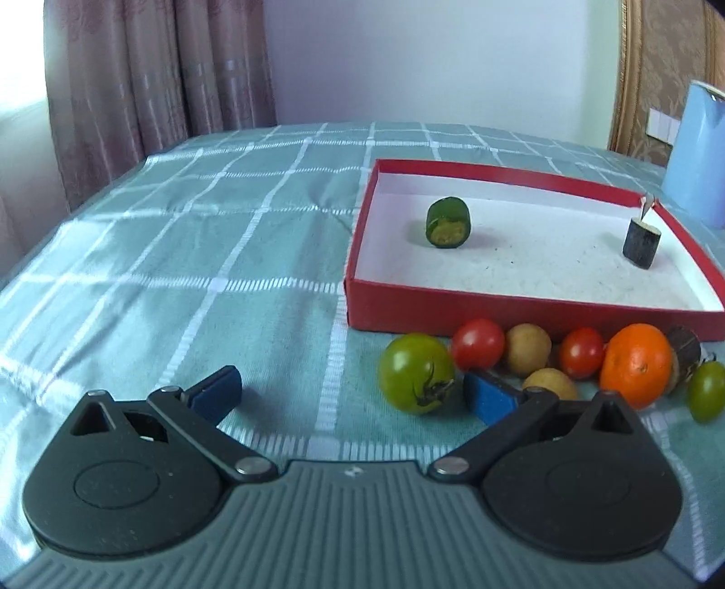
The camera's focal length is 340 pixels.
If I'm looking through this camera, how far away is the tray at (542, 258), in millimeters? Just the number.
229
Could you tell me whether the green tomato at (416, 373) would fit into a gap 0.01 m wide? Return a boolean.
false
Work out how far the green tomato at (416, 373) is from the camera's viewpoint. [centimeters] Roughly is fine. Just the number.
13
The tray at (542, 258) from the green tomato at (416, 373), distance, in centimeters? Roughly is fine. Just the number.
17
